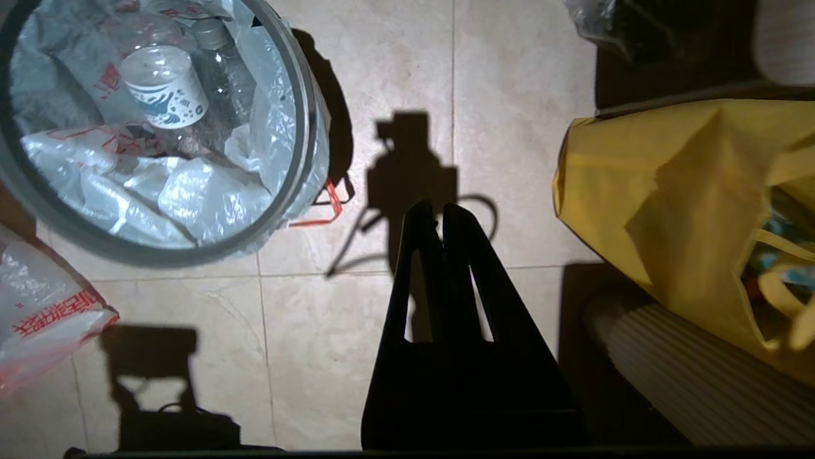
1. Does the paper cup measure less than 1 inch from side to side? (Y/N)
N
2. What's the depth to the full bag?
approximately 15.1 inches
3. Which has the lower depth value, the paper cup or the orange handle?
the paper cup
